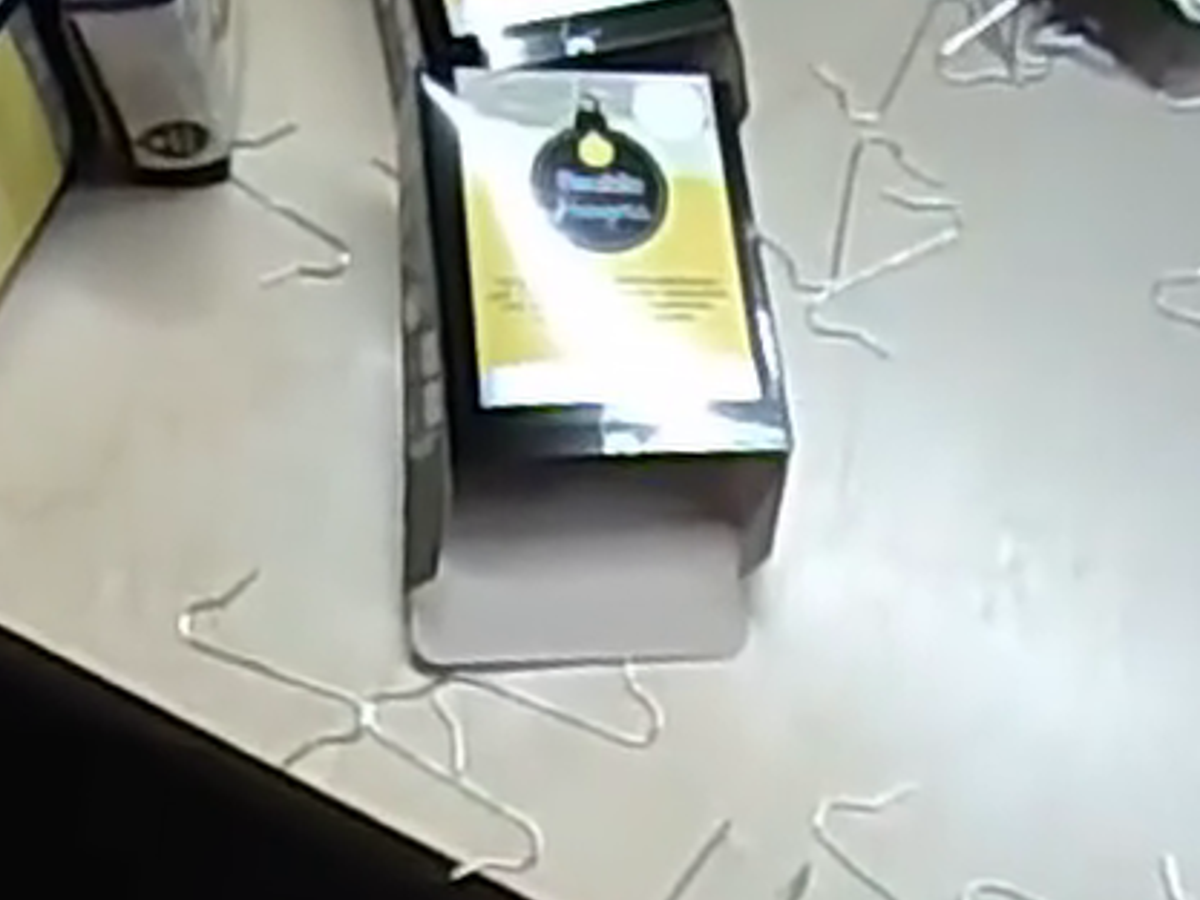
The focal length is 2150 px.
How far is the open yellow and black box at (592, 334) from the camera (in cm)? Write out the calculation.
Endpoints: (585, 69), (596, 667)
Real size ≈ 9.9 cm
Apparent size = √((596 − 585)² + (667 − 69)²) = 598 px
Depth = focal length × real size ÷ apparent size = 2150 × 9.9 ÷ 598 = 35.6 cm
